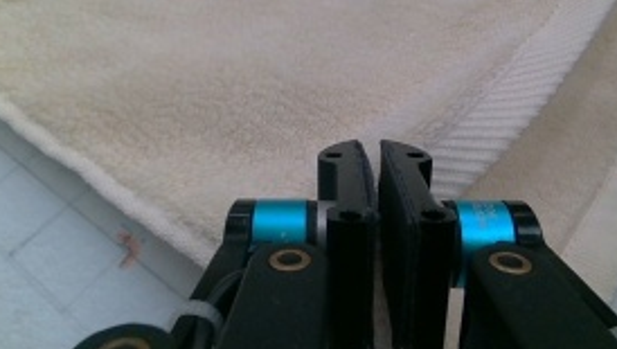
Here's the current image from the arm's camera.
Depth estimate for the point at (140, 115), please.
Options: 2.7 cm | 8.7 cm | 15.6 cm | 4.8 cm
15.6 cm
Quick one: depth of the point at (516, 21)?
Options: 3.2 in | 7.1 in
7.1 in
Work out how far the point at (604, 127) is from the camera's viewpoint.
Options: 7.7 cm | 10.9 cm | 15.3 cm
15.3 cm
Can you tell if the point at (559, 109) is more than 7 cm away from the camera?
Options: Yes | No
Yes
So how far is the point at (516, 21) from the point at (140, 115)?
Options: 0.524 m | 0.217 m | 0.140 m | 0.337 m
0.140 m
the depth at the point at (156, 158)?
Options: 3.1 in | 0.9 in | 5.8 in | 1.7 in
5.8 in
